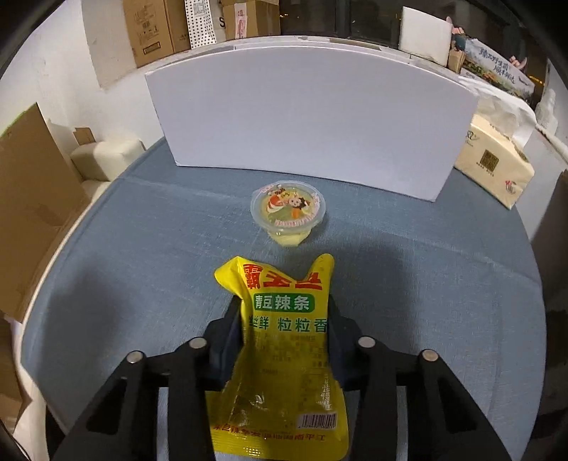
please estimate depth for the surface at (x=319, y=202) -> About 13.9 cm.
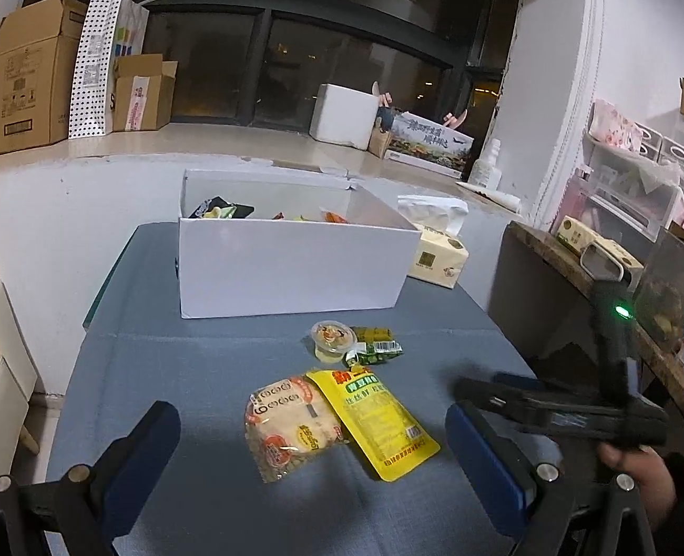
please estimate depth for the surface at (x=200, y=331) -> About 31.8 cm.
